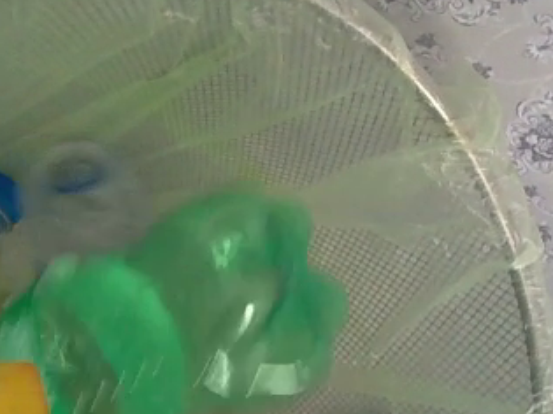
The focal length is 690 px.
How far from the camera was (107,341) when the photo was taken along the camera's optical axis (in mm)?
230

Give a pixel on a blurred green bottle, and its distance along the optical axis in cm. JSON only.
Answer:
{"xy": [172, 323], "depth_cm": 23.6}

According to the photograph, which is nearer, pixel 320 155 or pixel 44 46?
pixel 44 46

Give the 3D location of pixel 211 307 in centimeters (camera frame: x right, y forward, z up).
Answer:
(-2.2, 24.1, -3.4)

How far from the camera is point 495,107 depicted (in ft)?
1.25

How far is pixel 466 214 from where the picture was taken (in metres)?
0.24

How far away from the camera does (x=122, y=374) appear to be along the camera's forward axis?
230mm

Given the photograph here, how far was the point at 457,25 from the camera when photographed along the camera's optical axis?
1.173 feet

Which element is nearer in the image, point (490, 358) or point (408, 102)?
point (408, 102)

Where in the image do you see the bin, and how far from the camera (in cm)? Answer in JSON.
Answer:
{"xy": [471, 158], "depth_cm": 23.3}

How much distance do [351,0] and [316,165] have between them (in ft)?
0.24

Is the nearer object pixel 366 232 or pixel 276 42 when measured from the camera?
pixel 276 42

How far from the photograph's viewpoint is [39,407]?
0.10 meters

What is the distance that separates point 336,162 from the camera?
0.849 feet

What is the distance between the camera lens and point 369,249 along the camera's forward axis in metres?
0.28

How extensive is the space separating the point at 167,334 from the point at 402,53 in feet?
0.40

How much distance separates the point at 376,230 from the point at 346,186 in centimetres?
2.3

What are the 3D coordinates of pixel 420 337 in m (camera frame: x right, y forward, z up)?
(0.057, 0.275, -0.051)
